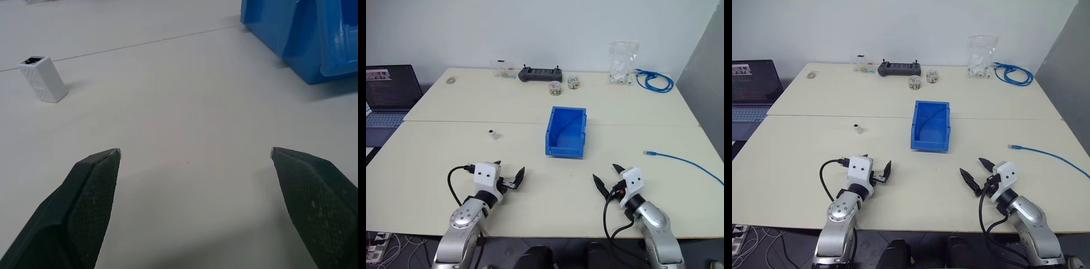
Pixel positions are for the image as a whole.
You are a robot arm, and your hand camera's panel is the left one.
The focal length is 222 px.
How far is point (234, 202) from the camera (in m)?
0.111
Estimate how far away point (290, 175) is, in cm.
8.6
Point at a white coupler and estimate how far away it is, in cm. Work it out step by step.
Pixel: (42, 80)
Endpoints: (32, 86), (56, 70)
Size in the image = √((56 − 32)² + (86 − 70)²) = 29 px
True size ≈ 2.5 cm
Distance = focal length × true size / size in the image = 222 × 2.5 / 29 = 19.1 cm
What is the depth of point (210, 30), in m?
0.274
